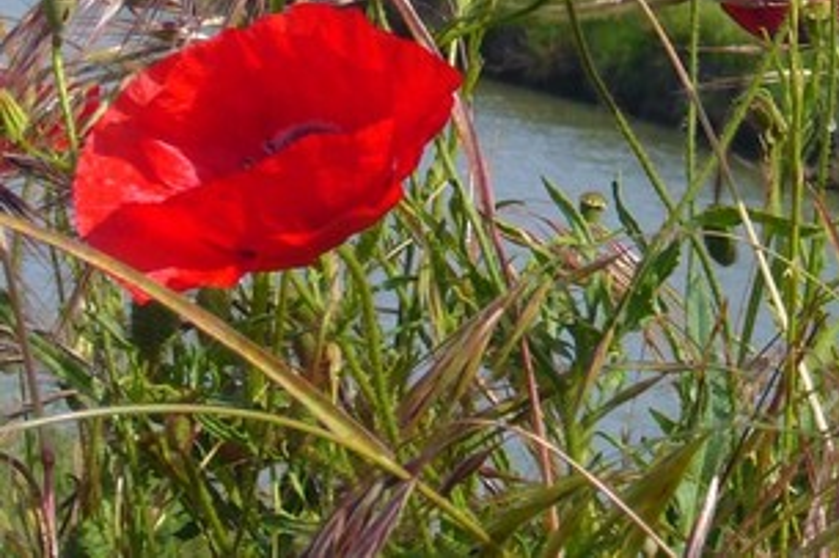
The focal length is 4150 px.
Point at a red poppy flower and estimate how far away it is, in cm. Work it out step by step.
Pixel: (259, 147)
Edges: (75, 226), (452, 67)
Span in the image = sqrt((452 - 75)^2 + (226 - 67)^2) = 409 px
True span ≈ 7.3 cm
Depth = focal length * true span / span in the image = 4150 * 7.3 / 409 = 74.1 cm
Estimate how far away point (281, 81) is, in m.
0.758
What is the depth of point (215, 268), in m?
0.723
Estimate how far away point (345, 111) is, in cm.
75.0
